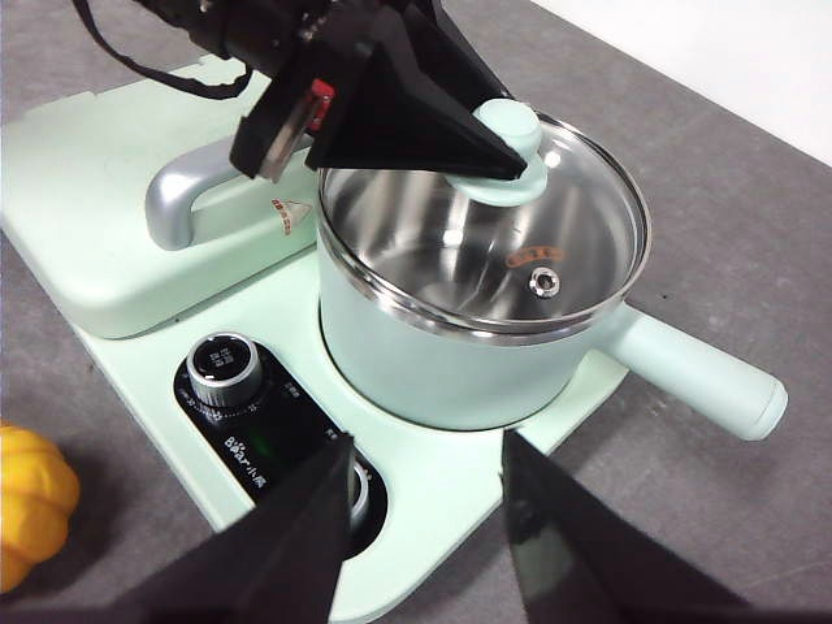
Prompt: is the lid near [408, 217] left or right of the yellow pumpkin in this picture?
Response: Right.

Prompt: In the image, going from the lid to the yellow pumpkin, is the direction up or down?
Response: Down.

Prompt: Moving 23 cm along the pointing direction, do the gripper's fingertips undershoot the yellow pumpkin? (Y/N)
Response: N.

